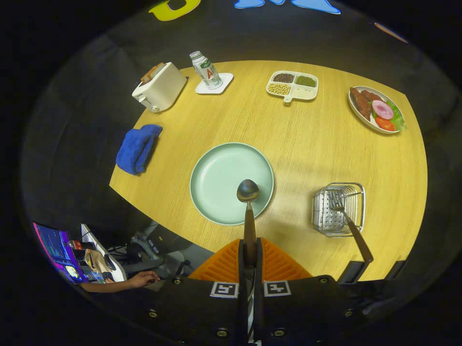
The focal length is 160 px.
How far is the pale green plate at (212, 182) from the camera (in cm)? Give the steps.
Real span ≈ 20.5 cm
Opposite edges: (189, 184), (274, 184)
Span in pixels = 274 − 189 = 85 px
Distance = focal length × real span ÷ span in pixels = 160 × 20.5 ÷ 85 = 38.6 cm
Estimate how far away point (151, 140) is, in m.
0.446
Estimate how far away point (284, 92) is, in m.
0.397
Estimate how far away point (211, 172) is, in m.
0.391
